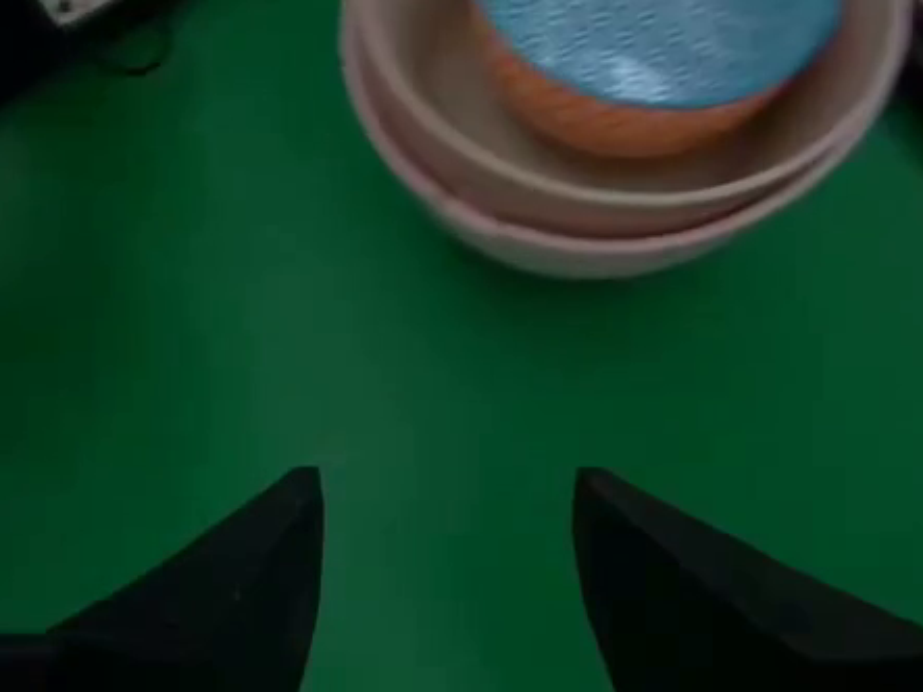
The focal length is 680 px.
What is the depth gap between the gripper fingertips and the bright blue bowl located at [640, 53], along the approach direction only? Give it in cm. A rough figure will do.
14
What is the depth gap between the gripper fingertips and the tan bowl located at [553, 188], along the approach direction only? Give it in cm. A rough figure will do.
11
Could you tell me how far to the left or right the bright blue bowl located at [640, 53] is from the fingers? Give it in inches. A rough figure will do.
3 right
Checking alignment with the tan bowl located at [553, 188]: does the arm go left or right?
right
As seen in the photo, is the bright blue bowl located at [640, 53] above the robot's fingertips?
yes
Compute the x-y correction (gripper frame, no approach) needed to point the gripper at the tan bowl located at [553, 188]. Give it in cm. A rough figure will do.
4 right, 4 up
